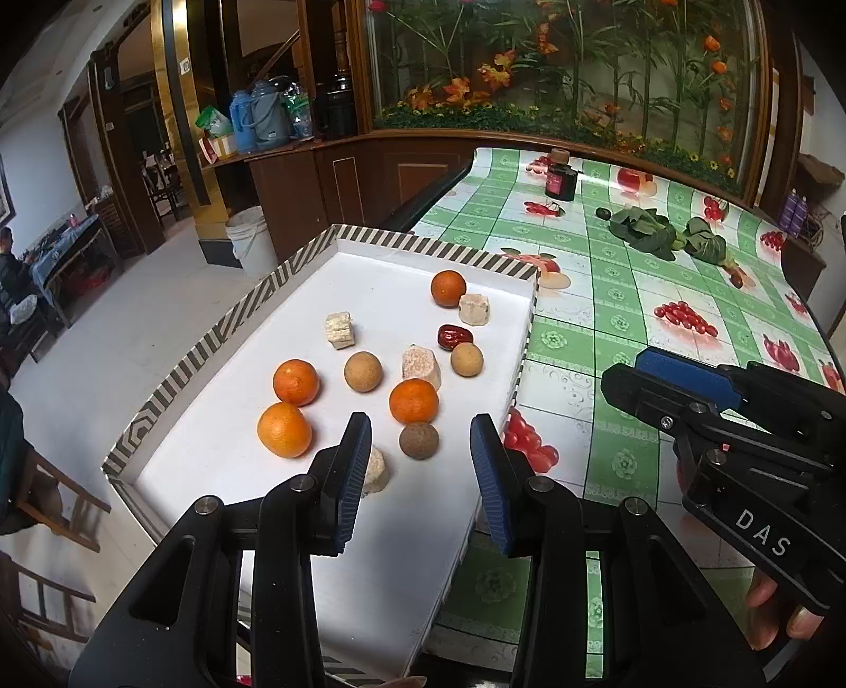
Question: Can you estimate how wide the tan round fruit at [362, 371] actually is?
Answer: 27 mm

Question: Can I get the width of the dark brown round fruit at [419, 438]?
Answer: 24 mm

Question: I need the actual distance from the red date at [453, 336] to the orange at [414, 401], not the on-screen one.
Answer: 70 mm

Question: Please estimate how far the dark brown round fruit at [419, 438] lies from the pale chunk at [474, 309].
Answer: 127 mm

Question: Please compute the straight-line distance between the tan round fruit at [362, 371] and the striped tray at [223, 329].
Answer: 124 mm

